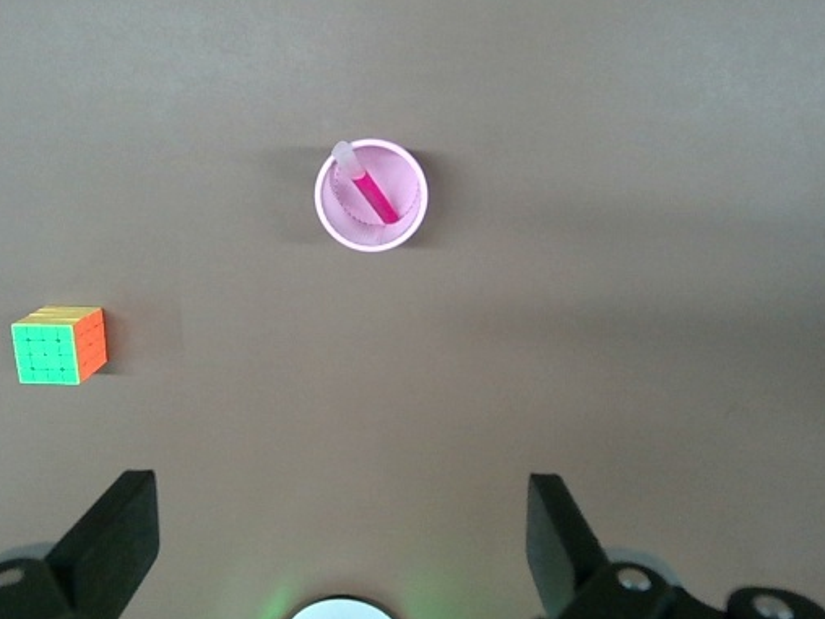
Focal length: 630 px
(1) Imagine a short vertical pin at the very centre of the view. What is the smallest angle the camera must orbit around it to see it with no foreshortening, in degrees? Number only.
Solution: 73
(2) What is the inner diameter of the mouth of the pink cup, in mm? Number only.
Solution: 82
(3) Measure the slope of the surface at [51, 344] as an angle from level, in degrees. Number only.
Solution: 1
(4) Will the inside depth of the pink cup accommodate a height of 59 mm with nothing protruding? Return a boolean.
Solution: True
